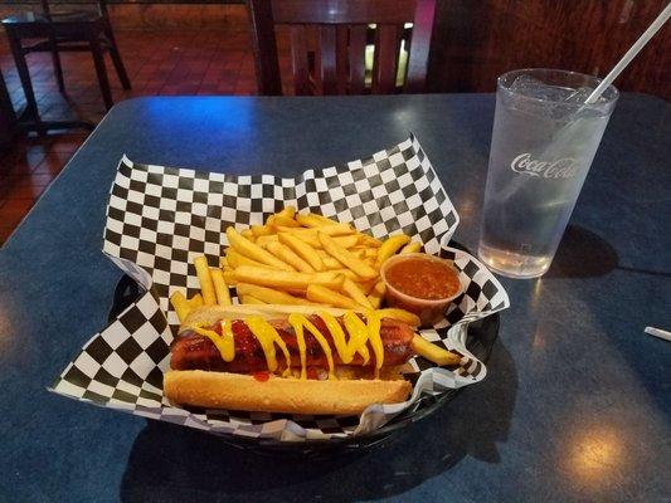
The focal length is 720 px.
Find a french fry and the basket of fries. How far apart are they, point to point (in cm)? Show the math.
French fry: at (286, 278), depth ≈ 47.2 cm
Basket of fries: at (286, 303), depth ≈ 47.2 cm
Gap in the image plane ≈ 1.7 cm
Depth gap = 47.2 - 47.2 = 0.0 cm
Distance = sqrt(gap in the image plane^2 + depth gap^2) = sqrt(1.7^2 + 0.0^2) = 1.7 cm
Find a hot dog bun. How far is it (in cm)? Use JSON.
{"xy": [280, 392], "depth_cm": 40.0}
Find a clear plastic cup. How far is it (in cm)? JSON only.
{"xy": [539, 165], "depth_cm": 45.4}
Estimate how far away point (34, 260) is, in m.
0.51
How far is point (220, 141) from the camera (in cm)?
68.0
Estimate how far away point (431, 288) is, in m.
0.46
